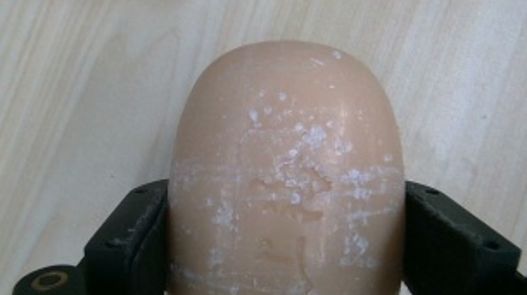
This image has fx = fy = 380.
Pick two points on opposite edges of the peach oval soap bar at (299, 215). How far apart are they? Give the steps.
Physical size ~ 5.1 cm
Endpoints: (170, 215), (403, 215)
Apparent size = 403 - 170 = 233 px
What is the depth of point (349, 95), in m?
0.079
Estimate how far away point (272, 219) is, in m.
0.073
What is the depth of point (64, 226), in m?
0.151
